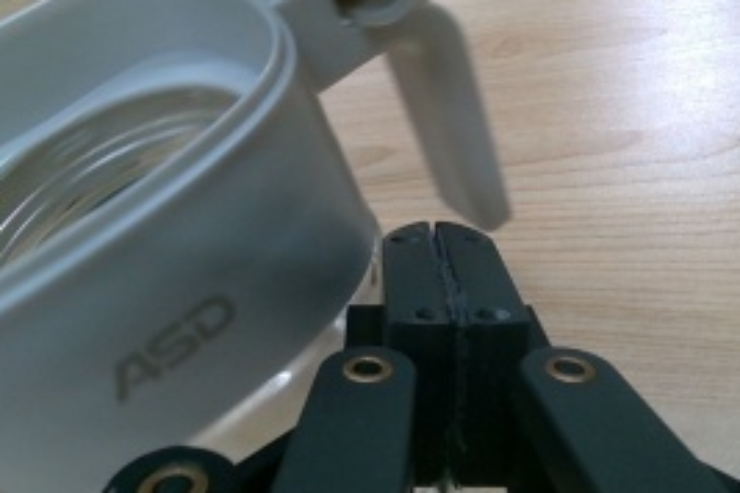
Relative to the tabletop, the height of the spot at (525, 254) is 0.0 cm.
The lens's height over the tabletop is 13.7 cm.
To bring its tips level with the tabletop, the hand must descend 4.9 cm.
